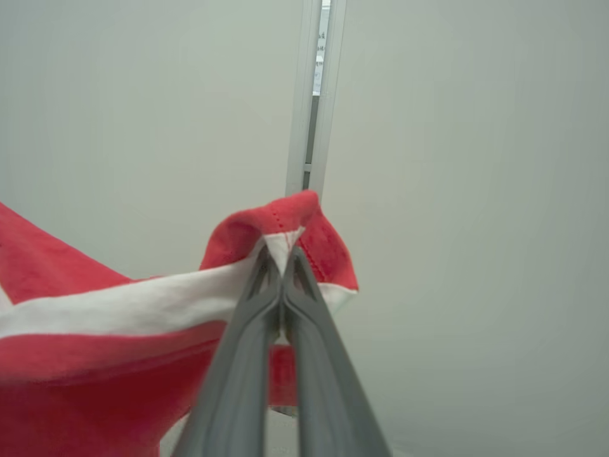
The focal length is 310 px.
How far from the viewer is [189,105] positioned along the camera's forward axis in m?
0.691

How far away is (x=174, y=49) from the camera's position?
0.674 metres

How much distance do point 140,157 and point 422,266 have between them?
2.261 ft

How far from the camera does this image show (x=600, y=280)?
1.999 feet

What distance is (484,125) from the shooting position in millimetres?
617

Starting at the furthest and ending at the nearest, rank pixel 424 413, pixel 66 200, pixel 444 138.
1. pixel 66 200
2. pixel 424 413
3. pixel 444 138

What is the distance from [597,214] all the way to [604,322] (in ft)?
0.658

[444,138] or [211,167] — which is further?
[211,167]

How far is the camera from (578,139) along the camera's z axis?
23.27 inches

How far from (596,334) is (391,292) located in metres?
0.371

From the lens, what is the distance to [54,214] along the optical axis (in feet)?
2.637

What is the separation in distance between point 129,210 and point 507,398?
942mm

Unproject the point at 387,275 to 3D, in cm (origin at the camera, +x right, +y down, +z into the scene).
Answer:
(17.2, 9.9, 68.4)

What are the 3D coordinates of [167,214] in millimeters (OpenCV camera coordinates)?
(-338, -34, 745)

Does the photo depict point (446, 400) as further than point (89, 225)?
No

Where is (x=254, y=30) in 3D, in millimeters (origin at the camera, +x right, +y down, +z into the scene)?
(-104, -418, 646)

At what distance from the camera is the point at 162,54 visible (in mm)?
679

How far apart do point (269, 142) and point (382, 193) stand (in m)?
0.259

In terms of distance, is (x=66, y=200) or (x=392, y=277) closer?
(x=392, y=277)

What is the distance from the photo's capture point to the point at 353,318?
70.8 cm

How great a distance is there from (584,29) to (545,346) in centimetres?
57.6

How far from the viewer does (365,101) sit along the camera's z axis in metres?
0.650

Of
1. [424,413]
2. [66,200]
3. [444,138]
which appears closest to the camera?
[444,138]
